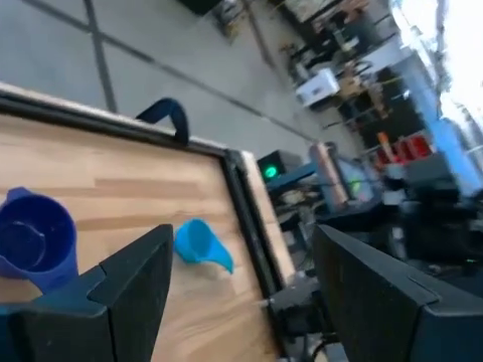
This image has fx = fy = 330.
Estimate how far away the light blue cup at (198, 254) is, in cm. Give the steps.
Actual size ~ 6.4 cm
Edge pixels: (188, 263), (219, 239)
Size in pixels = sqrt((219 - 188)**2 + (263 - 239)**2) = 39 px
Depth = focal length * actual size / size in pixels = 330 * 6.4 / 39 = 54.2 cm
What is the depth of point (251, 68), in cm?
412.4
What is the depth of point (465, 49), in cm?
398.8
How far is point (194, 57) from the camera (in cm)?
291.4
